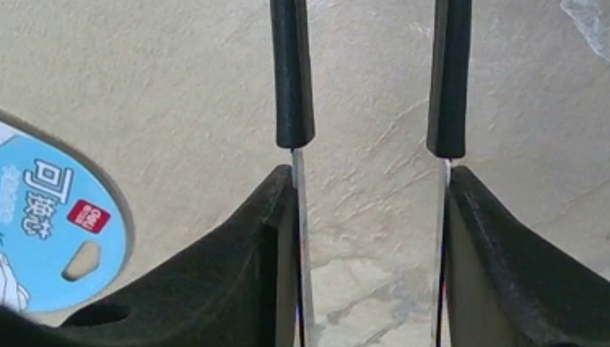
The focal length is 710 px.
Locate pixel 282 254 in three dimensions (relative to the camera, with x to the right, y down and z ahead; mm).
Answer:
(-3, 11, 103)

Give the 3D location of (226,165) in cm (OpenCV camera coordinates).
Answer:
(-2.5, -0.3, 23.4)

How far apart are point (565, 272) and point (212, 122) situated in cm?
15.3

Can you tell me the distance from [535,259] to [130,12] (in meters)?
0.148

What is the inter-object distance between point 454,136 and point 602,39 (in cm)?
9.6

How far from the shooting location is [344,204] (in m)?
0.242

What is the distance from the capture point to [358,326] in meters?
0.277

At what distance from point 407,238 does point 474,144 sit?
44mm

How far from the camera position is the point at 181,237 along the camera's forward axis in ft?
0.832

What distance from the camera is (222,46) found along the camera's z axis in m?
0.209

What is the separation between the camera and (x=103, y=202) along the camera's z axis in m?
0.243

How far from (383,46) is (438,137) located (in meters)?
0.077

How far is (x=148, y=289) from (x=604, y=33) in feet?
0.540

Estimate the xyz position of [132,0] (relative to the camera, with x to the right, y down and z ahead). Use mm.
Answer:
(-48, -49, 201)

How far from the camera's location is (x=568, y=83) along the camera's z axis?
210mm

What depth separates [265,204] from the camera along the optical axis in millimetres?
119

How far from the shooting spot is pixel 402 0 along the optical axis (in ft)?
0.646

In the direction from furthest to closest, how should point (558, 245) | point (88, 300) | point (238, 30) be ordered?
point (88, 300), point (558, 245), point (238, 30)

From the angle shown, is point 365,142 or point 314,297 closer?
point 365,142

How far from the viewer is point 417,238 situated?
24.9 cm

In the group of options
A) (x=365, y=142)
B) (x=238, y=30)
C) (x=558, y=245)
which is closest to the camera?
(x=238, y=30)

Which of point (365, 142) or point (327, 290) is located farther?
point (327, 290)

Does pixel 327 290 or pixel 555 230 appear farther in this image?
pixel 327 290
